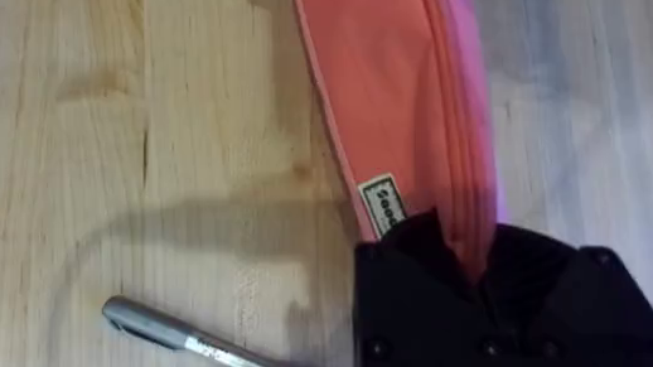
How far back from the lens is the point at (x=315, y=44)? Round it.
Approximately 22 centimeters.
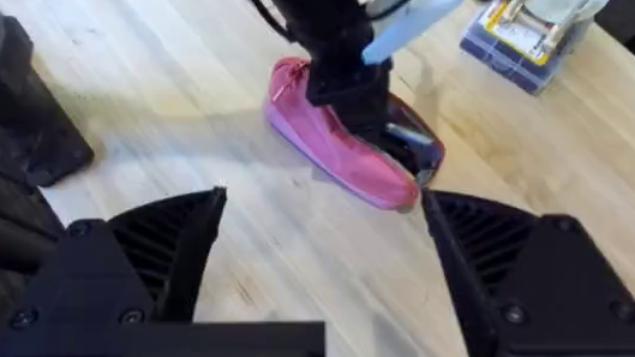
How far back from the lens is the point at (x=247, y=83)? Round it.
Approximately 59 centimeters.
